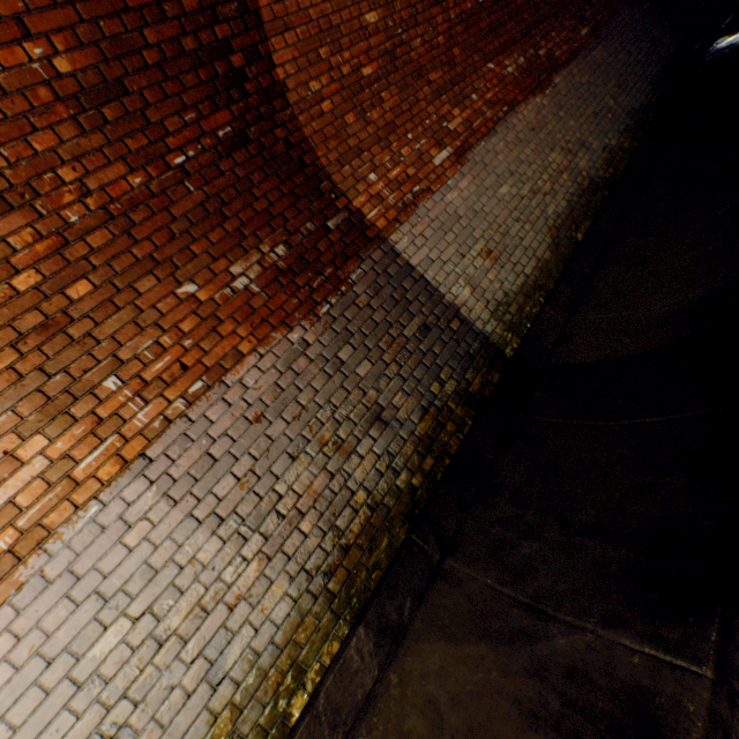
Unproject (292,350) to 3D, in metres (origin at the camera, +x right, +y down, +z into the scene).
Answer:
(-0.57, -0.14, 2.73)

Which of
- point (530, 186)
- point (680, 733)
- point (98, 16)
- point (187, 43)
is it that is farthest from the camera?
point (530, 186)

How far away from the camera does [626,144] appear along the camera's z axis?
5457 millimetres

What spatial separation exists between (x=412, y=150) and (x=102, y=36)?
8.63ft

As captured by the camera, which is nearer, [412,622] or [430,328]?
[412,622]

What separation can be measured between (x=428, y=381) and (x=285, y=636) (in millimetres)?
1956

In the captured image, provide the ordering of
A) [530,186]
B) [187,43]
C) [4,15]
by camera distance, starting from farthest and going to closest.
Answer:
[530,186]
[187,43]
[4,15]

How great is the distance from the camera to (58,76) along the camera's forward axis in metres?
2.19

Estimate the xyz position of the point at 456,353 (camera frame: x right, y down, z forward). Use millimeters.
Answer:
(756, -135, 3205)

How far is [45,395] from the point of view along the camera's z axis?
2.11m

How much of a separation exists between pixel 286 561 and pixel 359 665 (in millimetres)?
701

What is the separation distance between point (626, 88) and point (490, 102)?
3368mm

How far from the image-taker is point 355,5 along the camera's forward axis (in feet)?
11.8

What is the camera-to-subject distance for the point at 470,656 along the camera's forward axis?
1916mm

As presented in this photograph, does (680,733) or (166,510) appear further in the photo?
(166,510)

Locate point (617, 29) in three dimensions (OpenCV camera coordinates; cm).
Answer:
(456, -626, 680)

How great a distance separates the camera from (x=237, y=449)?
2.39 meters

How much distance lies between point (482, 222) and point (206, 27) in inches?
111

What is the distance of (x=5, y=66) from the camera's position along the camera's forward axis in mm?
2025

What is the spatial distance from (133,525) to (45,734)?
3.00 ft

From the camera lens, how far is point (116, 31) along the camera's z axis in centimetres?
234

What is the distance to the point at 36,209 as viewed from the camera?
2.18 metres
